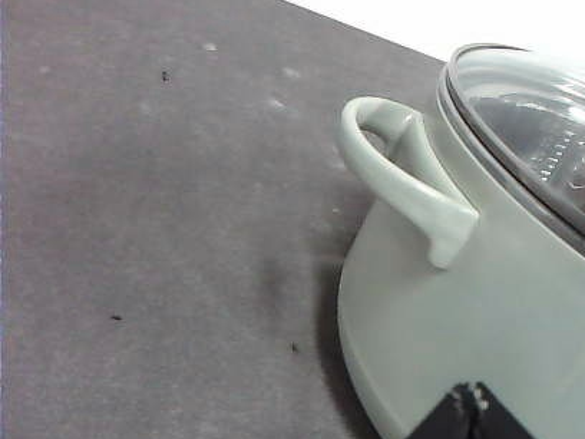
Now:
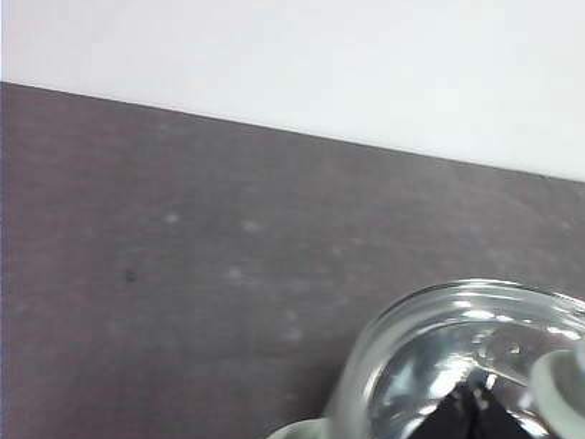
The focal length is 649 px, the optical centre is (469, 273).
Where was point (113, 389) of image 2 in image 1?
[144, 158]
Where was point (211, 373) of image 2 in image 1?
[252, 172]
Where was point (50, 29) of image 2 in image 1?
out of view
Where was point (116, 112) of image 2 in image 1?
out of view
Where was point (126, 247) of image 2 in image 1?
[161, 55]
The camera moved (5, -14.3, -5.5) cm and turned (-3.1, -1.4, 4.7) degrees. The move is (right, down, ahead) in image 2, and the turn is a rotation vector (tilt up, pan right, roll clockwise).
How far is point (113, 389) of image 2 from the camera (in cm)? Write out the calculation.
In image 1: (144, 158)
Lens distortion: small
Without the rotation = (144, 158) rotated by (3.1, 1.4, -4.7) degrees = (151, 150)
Shift in y = 150 - 389 = -239 px
Pixels from centre = 150 - 273 = -123 px
Depth = (focal length * move down - pixels from centre * move ahead) / shift = (649 * (-14.3) - (-123) * (-5.5)) / (-239) = (-9280.7 - 676.5) / (-239) = -9957.2 / (-239) = 41.7 cm
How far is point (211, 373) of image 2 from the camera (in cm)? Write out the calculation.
In image 1: (252, 172)
Lens distortion: small
Without the rotation = (252, 172) rotated by (3.1, 1.4, -4.7) degrees = (259, 154)
Shift in y = 154 - 373 = -219 px
Pixels from centre = 154 - 273 = -119 px
Depth = (focal length * move down - pixels from centre * move ahead) / shift = (649 * (-14.3) - (-119) * (-5.5)) / (-219) = (-9280.7 - 654.5) / (-219) = -9935.2 / (-219) = 45.4 cm
